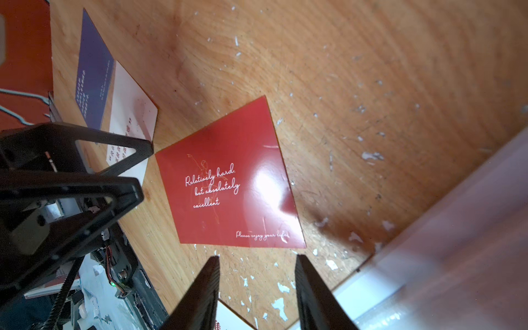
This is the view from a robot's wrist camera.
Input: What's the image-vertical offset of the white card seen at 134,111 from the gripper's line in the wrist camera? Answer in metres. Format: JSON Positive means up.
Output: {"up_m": 0.042}
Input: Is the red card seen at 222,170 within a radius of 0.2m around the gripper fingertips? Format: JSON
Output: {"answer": true}
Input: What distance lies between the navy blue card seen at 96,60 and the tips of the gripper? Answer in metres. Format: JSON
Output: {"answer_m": 0.314}
